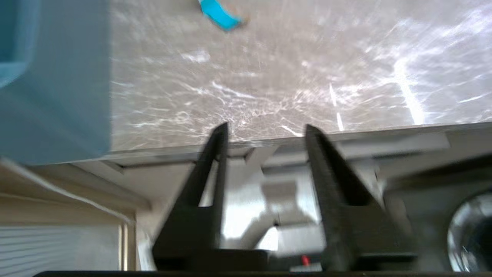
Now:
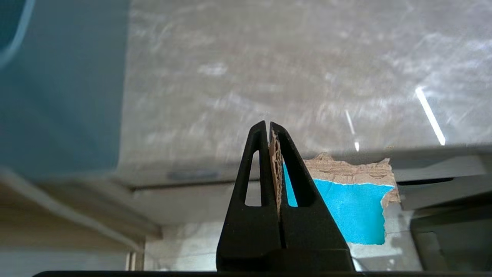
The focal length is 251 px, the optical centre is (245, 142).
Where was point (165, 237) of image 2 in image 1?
[154, 210]
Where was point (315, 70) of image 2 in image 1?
[293, 58]
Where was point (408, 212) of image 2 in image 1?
[381, 182]
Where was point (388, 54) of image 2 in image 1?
[362, 41]
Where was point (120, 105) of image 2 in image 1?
[109, 93]
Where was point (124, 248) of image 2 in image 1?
[116, 221]
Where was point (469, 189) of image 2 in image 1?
[434, 161]
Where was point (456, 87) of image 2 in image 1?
[420, 73]
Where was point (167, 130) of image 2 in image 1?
[154, 117]
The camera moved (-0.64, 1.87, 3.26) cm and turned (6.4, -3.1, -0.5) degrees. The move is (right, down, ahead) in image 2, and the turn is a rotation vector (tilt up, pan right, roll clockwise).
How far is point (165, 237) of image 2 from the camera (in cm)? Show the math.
Same point in image 1: (154, 210)
Lens distortion: small
Without the rotation = (154, 210) rotated by (-6.4, 3.1, 0.5) degrees = (165, 239)
Shift in y = 239 - 237 = 2 px, too small to triangulate
Estimated depth ≈ 106.5 cm
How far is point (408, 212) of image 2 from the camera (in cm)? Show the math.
Same point in image 1: (381, 182)
Lens distortion: small
Without the rotation = (381, 182) rotated by (-6.4, 3.1, 0.5) degrees = (402, 215)
Shift in x = 402 - 408 = -6 px, too small to triangulate
Estimated depth ≈ 119.5 cm
